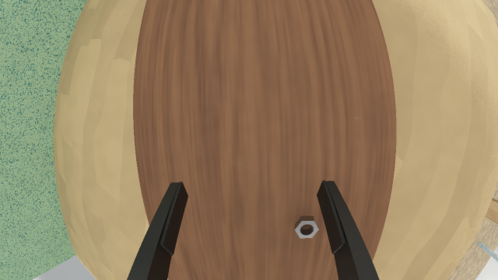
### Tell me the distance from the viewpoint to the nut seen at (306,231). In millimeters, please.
121

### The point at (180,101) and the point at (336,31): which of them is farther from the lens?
point at (180,101)

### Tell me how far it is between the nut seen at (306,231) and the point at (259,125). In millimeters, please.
91

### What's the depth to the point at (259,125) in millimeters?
126

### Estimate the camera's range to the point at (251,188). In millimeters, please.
131

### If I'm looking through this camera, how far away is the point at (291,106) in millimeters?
120

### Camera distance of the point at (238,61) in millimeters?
125

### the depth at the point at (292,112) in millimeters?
120

